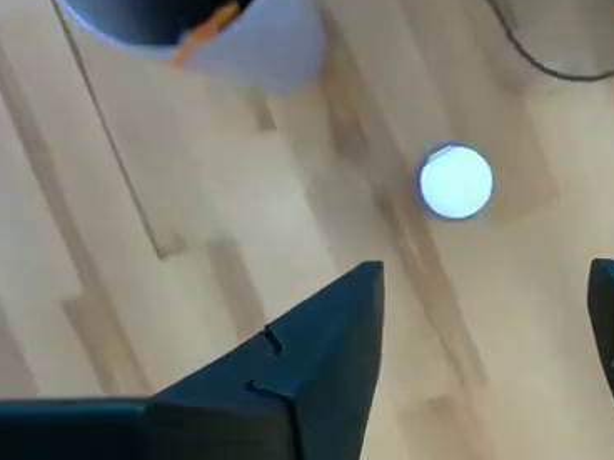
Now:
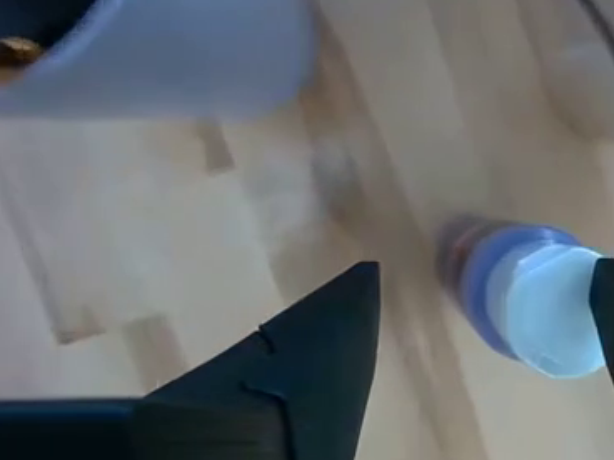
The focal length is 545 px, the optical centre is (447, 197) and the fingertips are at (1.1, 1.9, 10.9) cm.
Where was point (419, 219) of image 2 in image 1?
[406, 156]
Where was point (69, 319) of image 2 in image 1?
[164, 240]
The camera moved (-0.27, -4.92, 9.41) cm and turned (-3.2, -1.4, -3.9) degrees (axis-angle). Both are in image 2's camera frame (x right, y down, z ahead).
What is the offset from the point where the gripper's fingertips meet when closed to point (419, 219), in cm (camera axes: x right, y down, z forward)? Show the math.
Same point in image 1: (406, 156)
Lens distortion: small
Corrected for the turn = (406, 156) rotated by (3.2, 1.4, 3.9) degrees = (423, 123)
Disparity in y = 123 - 219 = -96 px
Pixels from centre = 123 - 197 = -74 px
Depth = (focal length * move down - pixels from centre * move ahead) / disparity = (545 * (-4.92) - (-74) * 9.41) / (-96) = (-2681.4 - (-696.34)) / (-96) = -1985.06 / (-96) = 20.7 cm
Right of the camera = (x - centre x) * depth / focal length = (419 - 447) * 20.7 / 545 = -1.1 cm
Down from the camera = (y - centre y) * depth / focal length = (219 - 197) * 20.7 / 545 = 0.8 cm
From the fingertips = (right, down, depth) - fingertips = (-1.1, 0.8, 20.7) - (1.1, 1.9, 10.9) = (-2.2, -1.1, 9.8) cm
Is that point where the fingertips would close? no
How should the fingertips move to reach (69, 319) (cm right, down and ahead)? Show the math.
Same point in image 1: (164, 240)
Lens distortion: small
Corrected for the turn = (164, 240) rotated by (3.2, 1.4, 3.9) degrees = (180, 191)
Disparity in y = 191 - 319 = -128 px
Pixels from centre = 191 - 197 = -6 px
Depth = (focal length * move down - pixels from centre * move ahead) / disparity = (545 * (-4.92) - (-6) * 9.41) / (-128) = (-2681.4 - (-56.46)) / (-128) = -2624.94 / (-128) = 20.5 cm
Right of the camera ≈ -14.4 cm
Down from the camera ≈ 4.6 cm
From the fingertips = (right, down, depth) - fingertips = (-14.4, 4.6, 20.5) - (1.1, 1.9, 10.9) = (-15.5, 2.7, 9.6) cm
Is that point where the fingertips would close? no
